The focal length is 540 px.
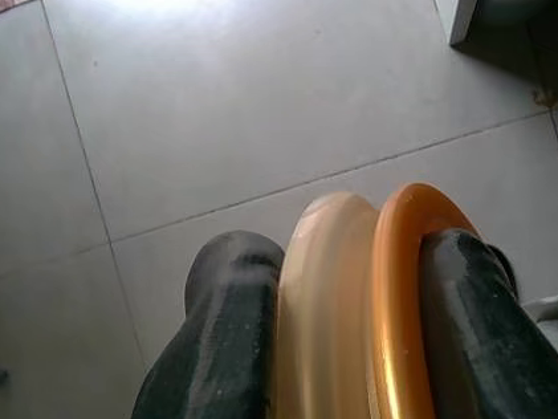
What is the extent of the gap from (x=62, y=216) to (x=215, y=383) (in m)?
0.794

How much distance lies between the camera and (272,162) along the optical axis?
702 millimetres

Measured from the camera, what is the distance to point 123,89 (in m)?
0.754

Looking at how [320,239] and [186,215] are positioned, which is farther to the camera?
[186,215]

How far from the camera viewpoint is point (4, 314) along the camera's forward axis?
0.831m

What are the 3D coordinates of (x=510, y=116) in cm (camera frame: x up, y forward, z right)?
(11.0, 62.2, 27.4)

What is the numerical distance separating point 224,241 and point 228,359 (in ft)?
0.138

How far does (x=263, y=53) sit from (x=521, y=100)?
32.3 centimetres

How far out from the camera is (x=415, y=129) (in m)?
0.651

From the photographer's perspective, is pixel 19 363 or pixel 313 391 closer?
pixel 313 391

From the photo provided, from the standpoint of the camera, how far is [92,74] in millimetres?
766

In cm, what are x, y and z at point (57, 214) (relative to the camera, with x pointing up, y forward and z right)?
(-0.8, 79.6, -32.1)

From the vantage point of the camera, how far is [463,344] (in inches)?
2.54

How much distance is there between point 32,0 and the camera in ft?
2.573

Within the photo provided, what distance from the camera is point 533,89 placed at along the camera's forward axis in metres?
0.616

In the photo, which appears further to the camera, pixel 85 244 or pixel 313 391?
pixel 85 244

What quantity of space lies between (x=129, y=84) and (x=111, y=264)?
0.829 feet

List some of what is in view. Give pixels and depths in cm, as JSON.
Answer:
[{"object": "tiled floor", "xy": [276, 74], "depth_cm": 69.7}]
